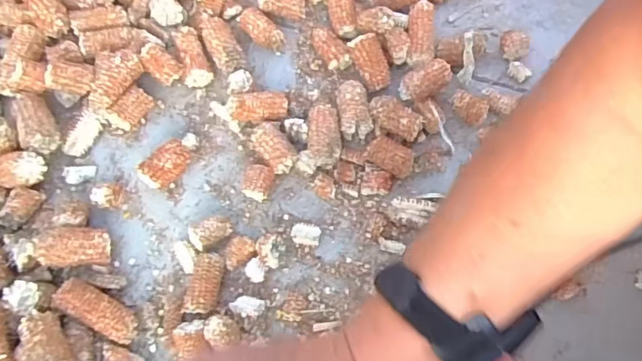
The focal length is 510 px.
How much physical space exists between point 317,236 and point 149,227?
0.17 metres

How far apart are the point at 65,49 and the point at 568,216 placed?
0.52 metres

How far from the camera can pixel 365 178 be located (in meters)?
0.52

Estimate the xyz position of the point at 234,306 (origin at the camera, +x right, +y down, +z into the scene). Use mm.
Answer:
(-80, 116, 476)

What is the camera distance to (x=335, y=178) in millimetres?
523

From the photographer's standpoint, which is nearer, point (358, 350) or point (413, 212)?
point (358, 350)

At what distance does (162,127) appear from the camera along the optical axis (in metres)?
0.55

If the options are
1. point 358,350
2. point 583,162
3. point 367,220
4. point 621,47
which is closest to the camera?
point 621,47

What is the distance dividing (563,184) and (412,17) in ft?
1.25

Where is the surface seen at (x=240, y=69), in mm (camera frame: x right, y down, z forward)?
(-85, -117, 546)

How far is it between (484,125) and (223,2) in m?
0.32

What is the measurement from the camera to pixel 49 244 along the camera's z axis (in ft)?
1.51

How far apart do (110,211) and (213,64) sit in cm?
18.7

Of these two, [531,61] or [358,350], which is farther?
[531,61]

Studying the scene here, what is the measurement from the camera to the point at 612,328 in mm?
477

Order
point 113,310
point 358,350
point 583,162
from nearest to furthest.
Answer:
1. point 583,162
2. point 358,350
3. point 113,310

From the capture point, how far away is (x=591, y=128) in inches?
8.82

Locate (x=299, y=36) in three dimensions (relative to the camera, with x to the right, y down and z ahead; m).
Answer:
(-0.025, -0.166, 0.595)

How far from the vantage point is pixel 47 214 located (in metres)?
0.51

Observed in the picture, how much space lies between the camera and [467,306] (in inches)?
10.80

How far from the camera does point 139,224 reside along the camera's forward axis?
0.51 meters

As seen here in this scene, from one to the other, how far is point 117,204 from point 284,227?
0.541ft

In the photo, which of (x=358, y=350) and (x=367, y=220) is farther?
(x=367, y=220)
